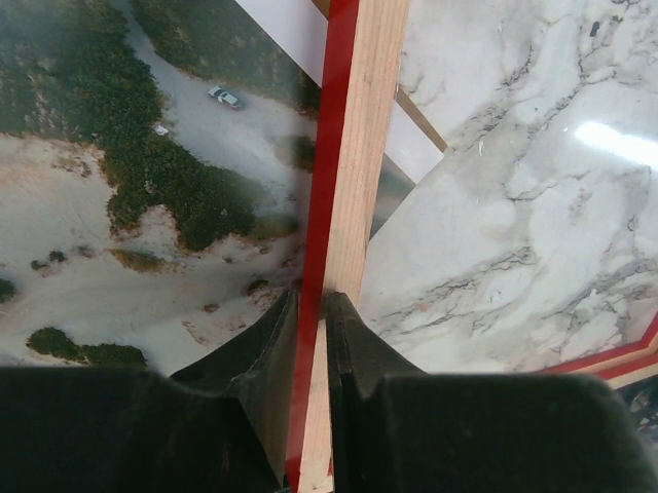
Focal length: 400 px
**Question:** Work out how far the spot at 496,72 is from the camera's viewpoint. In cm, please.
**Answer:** That's 16.0 cm.

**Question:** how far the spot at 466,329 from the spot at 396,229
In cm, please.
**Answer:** Roughly 9.2 cm in a straight line.

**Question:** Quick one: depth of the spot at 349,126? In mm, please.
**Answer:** Close to 128 mm.

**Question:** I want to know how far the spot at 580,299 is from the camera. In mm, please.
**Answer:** 268 mm.

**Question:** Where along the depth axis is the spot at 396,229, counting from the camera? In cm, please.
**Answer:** Maybe 17.7 cm.

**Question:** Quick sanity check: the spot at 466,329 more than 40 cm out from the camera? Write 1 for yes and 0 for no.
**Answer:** 0

